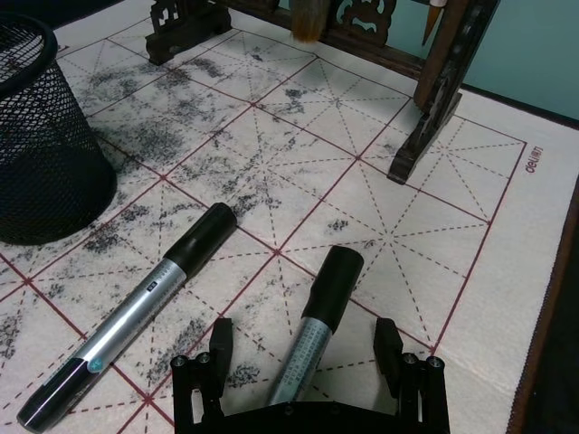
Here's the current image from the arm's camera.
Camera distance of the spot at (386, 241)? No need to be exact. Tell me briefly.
The spot at (386, 241) appears at a camera distance of 9in.

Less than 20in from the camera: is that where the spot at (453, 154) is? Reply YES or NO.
YES.

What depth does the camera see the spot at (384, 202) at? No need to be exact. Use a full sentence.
Seen from the camera, the spot at (384, 202) lies at a depth of 10in.

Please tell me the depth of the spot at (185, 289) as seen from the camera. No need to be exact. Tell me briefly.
Measured from the camera, the spot at (185, 289) is 8in away.

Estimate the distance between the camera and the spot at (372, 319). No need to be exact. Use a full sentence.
The spot at (372, 319) has a depth from the camera of 8in.

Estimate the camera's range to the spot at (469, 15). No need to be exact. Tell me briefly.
The camera depth at the spot at (469, 15) is 8in.

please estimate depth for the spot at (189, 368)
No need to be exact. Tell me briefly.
The camera depth at the spot at (189, 368) is 5in.

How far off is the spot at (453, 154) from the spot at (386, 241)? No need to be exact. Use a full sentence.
Going straight from the spot at (386, 241) to the spot at (453, 154) covers 4in.

